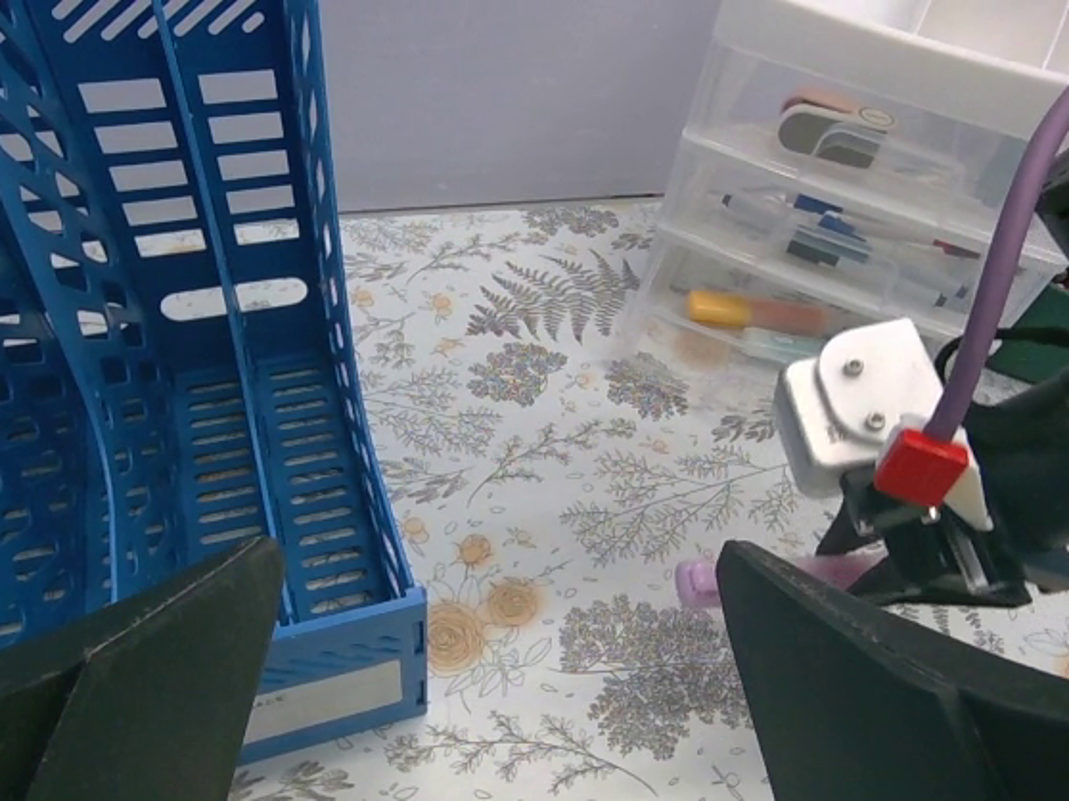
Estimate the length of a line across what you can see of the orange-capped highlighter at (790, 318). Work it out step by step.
Physical size: about 11.0 cm
Edge pixels: (689, 306), (845, 325)
Size in pixels = sqrt((845 - 689)^2 + (325 - 306)^2) = 157 px
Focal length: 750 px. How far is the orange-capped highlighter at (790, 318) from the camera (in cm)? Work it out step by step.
Distance from the camera = focal length * physical size / size in pixels = 750 * 11.0 / 157 = 52.5 cm
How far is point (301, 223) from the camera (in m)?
0.420
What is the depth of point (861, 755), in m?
0.093
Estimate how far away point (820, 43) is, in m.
0.385
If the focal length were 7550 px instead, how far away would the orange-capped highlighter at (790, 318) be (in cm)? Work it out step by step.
Distance from the camera = focal length * physical size / size in pixels = 7550 * 11.0 / 157 = 529.0 cm
